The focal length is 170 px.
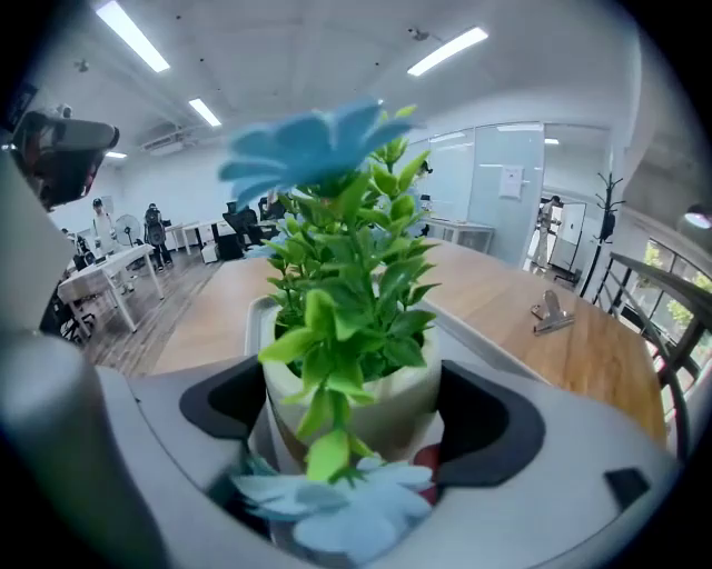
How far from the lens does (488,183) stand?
2043 mm

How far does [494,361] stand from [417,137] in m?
4.718

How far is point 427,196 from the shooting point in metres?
3.292

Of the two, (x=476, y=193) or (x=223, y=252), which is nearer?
(x=476, y=193)

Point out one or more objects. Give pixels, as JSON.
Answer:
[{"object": "potted flower", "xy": [349, 335]}]

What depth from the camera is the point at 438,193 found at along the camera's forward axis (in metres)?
3.044

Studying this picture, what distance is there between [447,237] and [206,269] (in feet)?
15.565

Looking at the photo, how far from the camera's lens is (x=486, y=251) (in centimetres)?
235.8

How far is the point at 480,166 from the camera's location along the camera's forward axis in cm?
207.6

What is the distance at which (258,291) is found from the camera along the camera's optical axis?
35.0 centimetres

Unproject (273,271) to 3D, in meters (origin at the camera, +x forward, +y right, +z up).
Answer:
(0.455, -0.228, 0.026)

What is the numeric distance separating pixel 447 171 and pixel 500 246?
1.746 m

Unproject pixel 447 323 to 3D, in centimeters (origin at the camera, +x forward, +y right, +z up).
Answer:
(23.6, 14.6, -6.7)

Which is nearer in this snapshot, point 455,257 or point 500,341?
point 500,341

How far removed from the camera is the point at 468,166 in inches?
89.04

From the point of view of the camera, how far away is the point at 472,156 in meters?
2.135

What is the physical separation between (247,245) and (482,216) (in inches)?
154.98

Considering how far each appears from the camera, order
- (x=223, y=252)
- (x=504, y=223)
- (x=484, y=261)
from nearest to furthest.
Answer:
(x=484, y=261) < (x=504, y=223) < (x=223, y=252)
